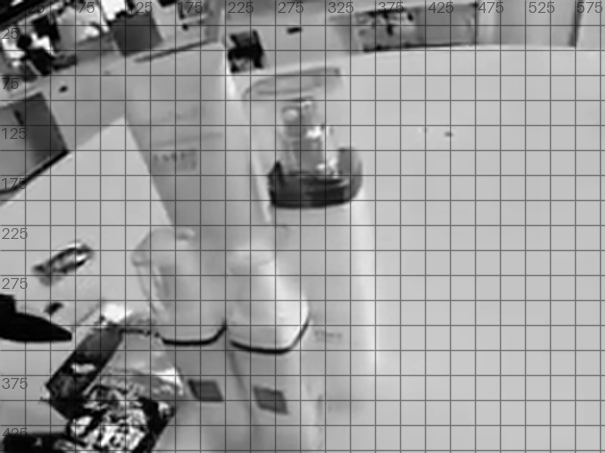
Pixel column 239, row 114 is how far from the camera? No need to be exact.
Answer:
~0.2 meters.
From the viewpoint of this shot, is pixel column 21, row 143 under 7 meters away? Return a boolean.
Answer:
True
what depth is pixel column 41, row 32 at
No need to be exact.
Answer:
~4.4 meters.
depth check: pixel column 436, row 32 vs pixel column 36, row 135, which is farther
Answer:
Pixel column 436, row 32.
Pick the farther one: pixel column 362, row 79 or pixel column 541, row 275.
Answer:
Pixel column 362, row 79.
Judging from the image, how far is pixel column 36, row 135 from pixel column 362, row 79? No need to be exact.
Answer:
~3.2 meters.
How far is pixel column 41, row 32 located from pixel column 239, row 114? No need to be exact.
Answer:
~5.5 meters.
